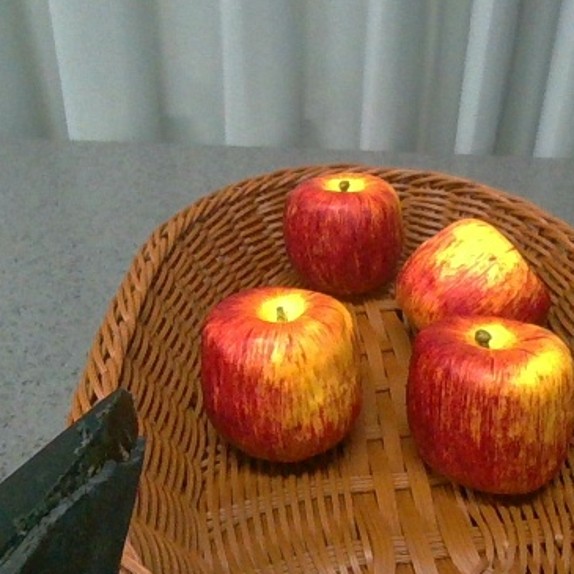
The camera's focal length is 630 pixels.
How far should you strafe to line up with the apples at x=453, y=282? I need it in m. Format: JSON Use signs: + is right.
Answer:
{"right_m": 0.047}
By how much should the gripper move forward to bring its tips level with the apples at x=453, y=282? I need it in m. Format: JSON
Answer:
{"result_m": 0.170}
